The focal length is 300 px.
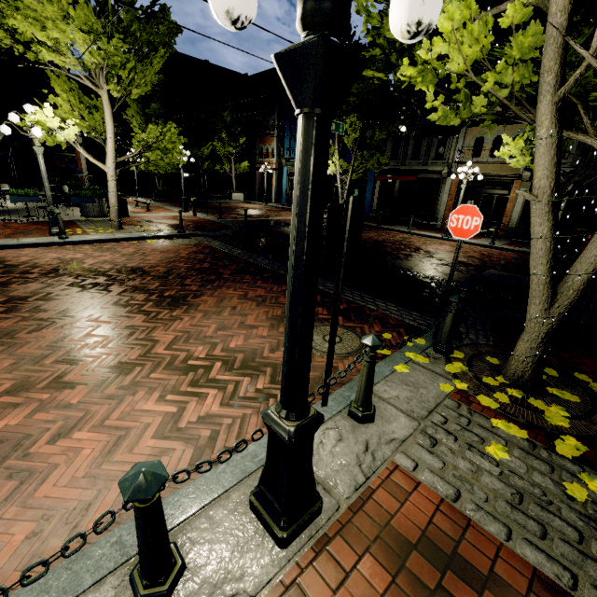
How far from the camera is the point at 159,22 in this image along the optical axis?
8.98 m

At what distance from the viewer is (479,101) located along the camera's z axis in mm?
3123

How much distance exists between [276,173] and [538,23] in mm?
30447

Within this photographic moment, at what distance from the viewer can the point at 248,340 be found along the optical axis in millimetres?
4555

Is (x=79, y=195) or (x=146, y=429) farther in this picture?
(x=79, y=195)

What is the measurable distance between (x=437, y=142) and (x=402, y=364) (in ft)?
66.5

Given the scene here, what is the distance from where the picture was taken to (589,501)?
7.57 ft

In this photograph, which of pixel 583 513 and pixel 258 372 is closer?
pixel 583 513

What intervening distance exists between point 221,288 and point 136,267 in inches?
107

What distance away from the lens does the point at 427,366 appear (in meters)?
3.95

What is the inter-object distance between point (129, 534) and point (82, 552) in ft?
0.80

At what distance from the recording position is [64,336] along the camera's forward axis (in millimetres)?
4301

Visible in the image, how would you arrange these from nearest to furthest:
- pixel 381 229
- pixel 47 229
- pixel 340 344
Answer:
pixel 340 344
pixel 47 229
pixel 381 229

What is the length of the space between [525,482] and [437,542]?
1019 millimetres

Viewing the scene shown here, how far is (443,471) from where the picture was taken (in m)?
2.47

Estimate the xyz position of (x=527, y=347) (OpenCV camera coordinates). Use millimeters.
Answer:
(2712, 580, 3535)

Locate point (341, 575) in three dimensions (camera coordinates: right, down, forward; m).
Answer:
(0.26, 1.66, 1.79)

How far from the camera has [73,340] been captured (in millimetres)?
4219

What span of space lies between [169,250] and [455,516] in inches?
376

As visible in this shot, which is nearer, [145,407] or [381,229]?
[145,407]

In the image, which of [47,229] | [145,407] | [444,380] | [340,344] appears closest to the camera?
[145,407]

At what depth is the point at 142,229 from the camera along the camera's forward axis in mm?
11844

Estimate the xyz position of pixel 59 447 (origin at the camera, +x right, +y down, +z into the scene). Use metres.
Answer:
(-2.08, 1.30, 2.60)
